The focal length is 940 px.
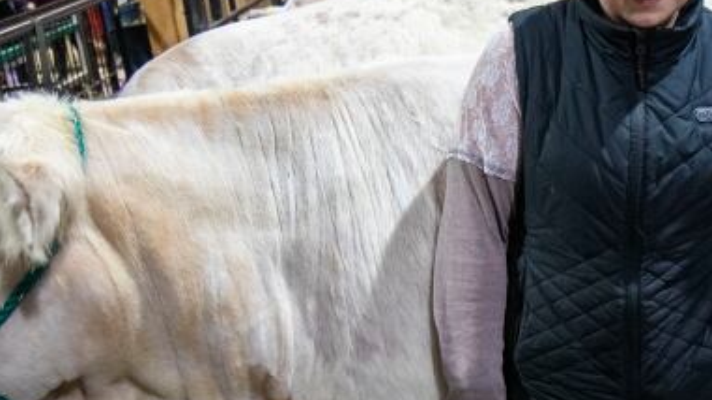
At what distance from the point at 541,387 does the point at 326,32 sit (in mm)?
2350

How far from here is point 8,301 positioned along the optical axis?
6.51 feet

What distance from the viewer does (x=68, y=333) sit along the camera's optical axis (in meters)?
2.04

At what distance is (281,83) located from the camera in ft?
7.43

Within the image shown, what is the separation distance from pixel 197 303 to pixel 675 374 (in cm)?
101

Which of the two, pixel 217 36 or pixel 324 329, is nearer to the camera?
pixel 324 329

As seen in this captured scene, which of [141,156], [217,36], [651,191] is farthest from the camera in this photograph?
[217,36]

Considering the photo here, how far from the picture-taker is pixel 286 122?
7.12ft

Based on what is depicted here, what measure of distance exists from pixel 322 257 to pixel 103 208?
18.5 inches

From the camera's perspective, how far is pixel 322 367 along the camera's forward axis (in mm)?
2147

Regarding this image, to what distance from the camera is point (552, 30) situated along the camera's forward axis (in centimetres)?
167

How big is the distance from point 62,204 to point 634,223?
3.63 feet

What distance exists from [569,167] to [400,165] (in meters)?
0.61

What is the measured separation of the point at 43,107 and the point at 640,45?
1254mm

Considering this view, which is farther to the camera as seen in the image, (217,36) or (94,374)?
(217,36)

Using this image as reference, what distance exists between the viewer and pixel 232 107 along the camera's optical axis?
86.0 inches

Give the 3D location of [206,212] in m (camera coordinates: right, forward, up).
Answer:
(-0.32, 2.09, -0.02)

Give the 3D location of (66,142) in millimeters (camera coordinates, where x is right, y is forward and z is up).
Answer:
(-587, 1989, 119)

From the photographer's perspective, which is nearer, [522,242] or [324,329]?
[522,242]

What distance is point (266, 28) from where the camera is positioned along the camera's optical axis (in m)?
3.90

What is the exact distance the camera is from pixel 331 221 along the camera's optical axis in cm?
212

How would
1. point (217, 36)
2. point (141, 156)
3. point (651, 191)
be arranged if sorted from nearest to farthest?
point (651, 191), point (141, 156), point (217, 36)

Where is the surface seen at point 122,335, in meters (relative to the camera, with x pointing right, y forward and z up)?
(-0.49, 2.07, -0.28)
